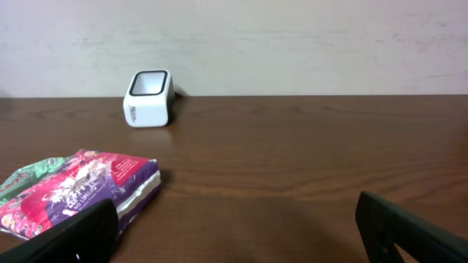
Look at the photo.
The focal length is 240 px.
Q1. To move the view from the pink-and-purple packet located at (99, 175) over to the teal packet located at (28, 174), should the frame pan left or right?
A1. left

Q2. In a horizontally flipped copy of this photo, which side of the pink-and-purple packet located at (99, 175) would the teal packet located at (28, 174) be on: right or left?
A2. right

